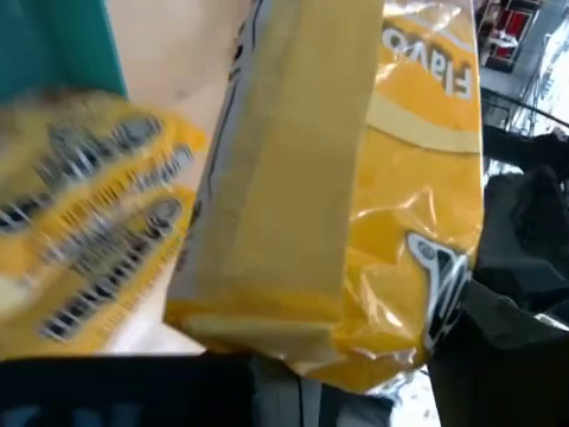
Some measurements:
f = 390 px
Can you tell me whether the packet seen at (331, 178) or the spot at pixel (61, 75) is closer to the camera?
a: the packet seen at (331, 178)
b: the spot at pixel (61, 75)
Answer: a
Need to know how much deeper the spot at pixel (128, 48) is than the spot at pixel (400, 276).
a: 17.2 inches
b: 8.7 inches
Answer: b
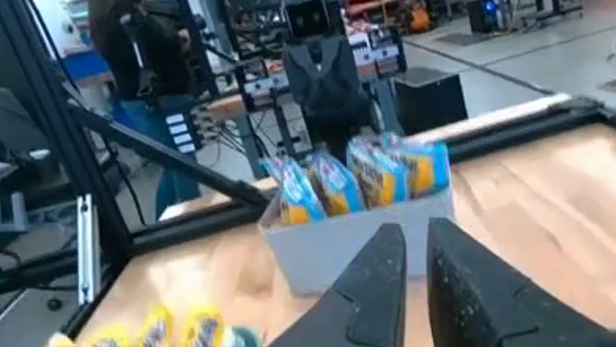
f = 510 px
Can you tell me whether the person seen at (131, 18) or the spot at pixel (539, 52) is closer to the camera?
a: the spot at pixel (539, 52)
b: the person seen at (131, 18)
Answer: b
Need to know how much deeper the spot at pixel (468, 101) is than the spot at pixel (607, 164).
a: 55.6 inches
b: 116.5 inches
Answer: b
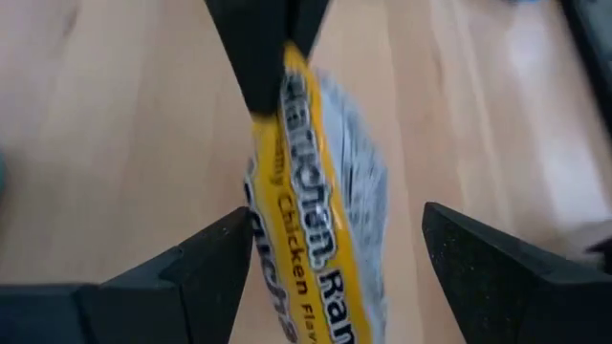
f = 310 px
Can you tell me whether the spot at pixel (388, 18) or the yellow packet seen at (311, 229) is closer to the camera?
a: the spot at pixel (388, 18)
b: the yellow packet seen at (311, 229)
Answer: b
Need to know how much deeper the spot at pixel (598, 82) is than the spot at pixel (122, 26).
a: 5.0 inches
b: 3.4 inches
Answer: a
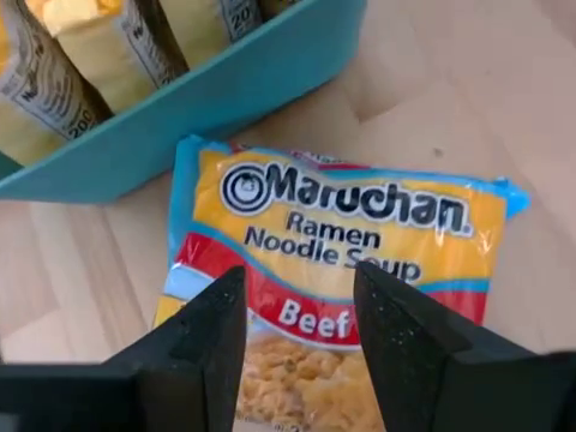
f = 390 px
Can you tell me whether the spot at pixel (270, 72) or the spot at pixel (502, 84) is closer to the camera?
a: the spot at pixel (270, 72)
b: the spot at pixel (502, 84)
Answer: a
